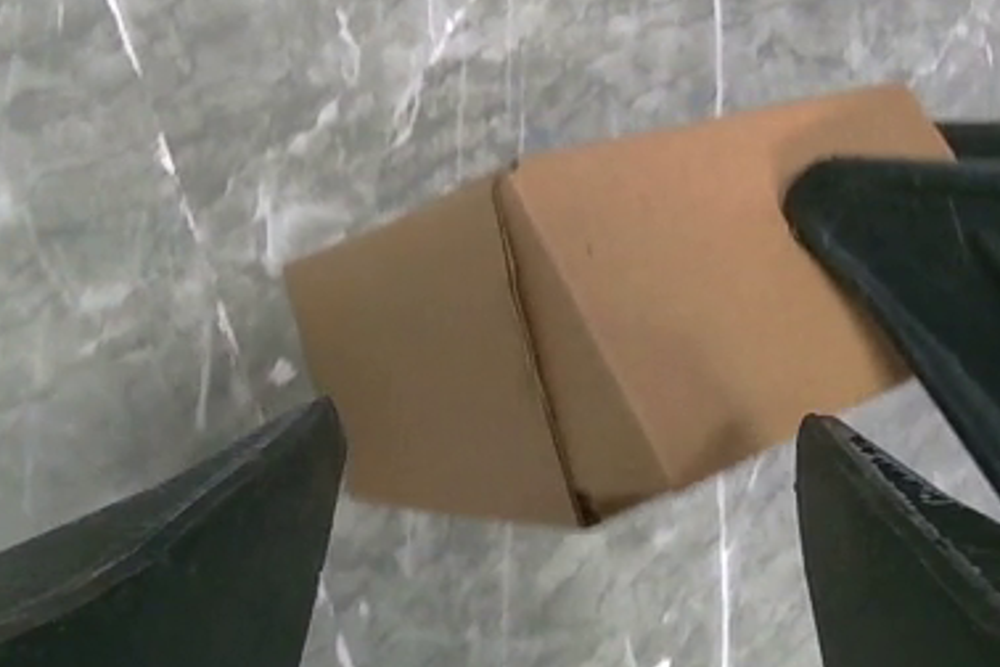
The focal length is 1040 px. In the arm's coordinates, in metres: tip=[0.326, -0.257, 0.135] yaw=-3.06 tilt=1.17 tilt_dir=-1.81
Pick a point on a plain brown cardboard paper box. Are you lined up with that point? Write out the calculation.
Plain brown cardboard paper box: pixel (588, 329)
Spot straight below the gripper: (276, 455)
Error right in the picture: about 0.009 m
Error up in the picture: about 0.017 m
Picture right, in the arm's axes = (cos(yaw), sin(yaw)) = (cos(-3.06), sin(-3.06)) = (-0.997, -0.082)
Picture up, in the arm's axes = (-sin(yaw), cos(yaw)) = (0.082, -0.997)
Move = error right * picture right + error up * picture up = 0.009 * (-0.997, -0.082) + 0.017 * (0.082, -0.997) = (-0.008, -0.018) m
New position = tip + move = (0.326, -0.257) + (-0.008, -0.018) = (0.318, -0.275) m
Length of the move = sqrt((-0.008)^2 + (-0.018)^2) = 0.01970 m
Lined up (within 0.02 m)? 0.01970 < 0.02, so yes
